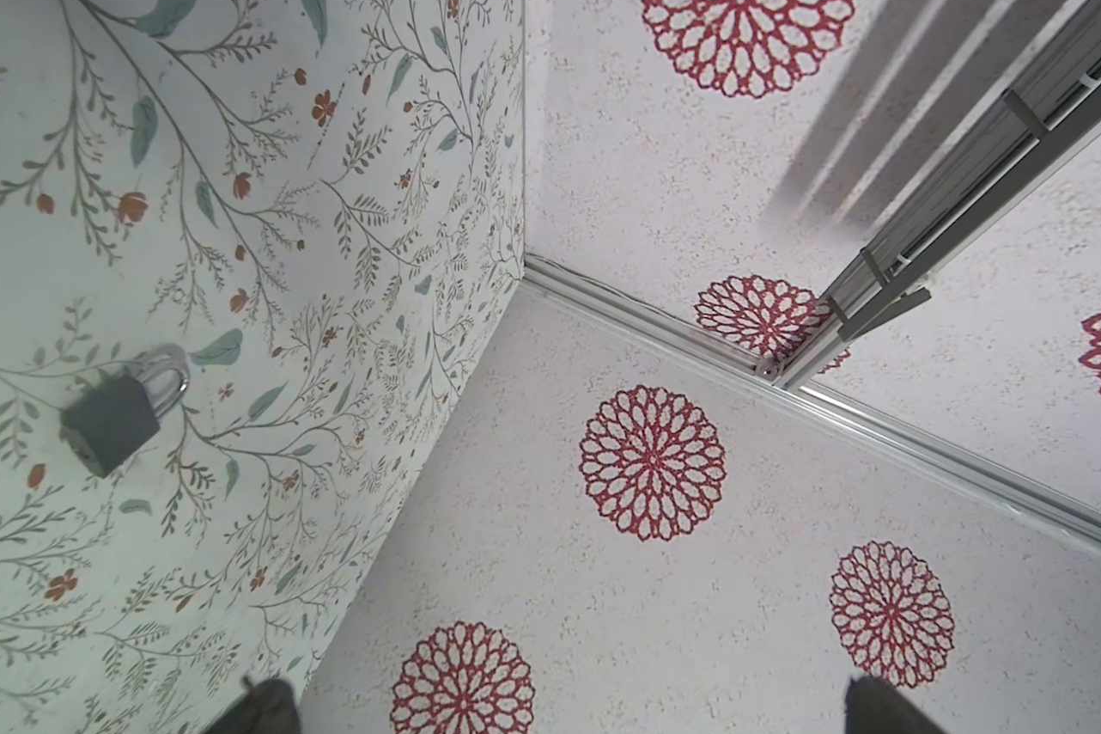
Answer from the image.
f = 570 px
Input: What depth does the camera see the black lock at (113,419) at? Answer in a sentence.
Output: The black lock at (113,419) is at a depth of 23.4 centimeters.
Input: narrower than 6 centimeters, the black lock at (113,419)? Reply YES or NO.
Output: YES
